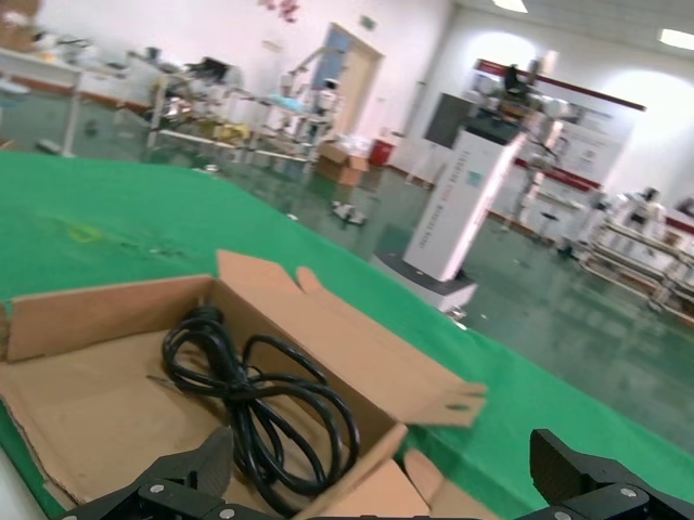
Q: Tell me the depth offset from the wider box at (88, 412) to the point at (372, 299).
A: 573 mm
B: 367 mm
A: B
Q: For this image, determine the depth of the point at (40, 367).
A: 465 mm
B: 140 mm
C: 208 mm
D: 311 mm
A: D
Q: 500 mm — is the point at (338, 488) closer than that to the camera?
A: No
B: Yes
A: B
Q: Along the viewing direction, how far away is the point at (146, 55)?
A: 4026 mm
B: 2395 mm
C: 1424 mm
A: A
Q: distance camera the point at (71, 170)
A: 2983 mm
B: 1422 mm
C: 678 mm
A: C
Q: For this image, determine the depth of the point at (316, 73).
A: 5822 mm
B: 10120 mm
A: A
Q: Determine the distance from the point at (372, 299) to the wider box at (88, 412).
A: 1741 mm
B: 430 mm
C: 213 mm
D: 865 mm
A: B
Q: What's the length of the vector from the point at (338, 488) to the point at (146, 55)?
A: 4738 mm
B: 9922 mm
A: A
